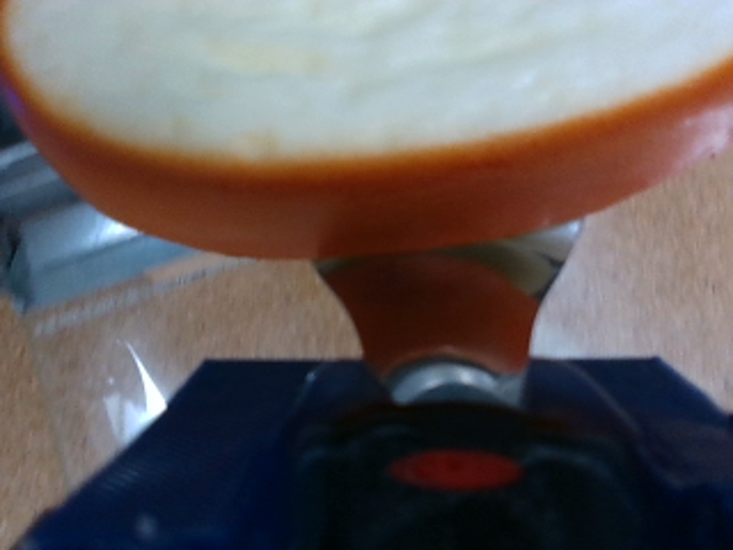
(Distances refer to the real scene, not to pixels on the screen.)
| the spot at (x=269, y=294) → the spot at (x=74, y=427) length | 0.082 m |
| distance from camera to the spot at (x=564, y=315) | 0.245 m |
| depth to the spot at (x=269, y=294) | 0.255 m |
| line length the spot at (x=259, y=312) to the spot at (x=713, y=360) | 0.157 m |
